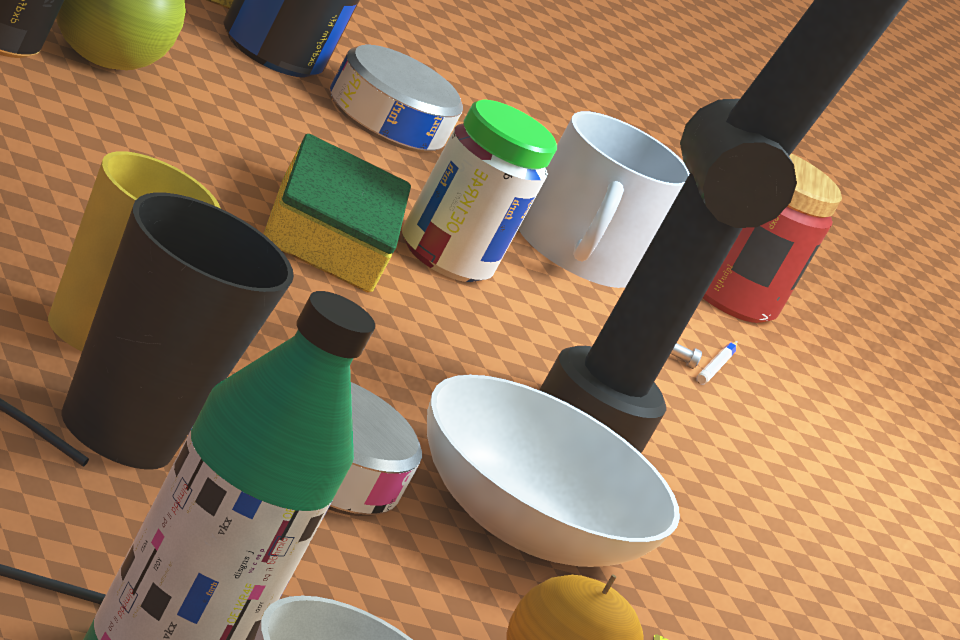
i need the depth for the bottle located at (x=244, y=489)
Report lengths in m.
Roughly 1.3 meters.

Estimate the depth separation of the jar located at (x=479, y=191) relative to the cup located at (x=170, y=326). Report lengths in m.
by 0.4 meters

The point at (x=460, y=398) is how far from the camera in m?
Close to 1.7 meters.

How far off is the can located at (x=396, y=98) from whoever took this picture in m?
Maybe 2.1 meters.

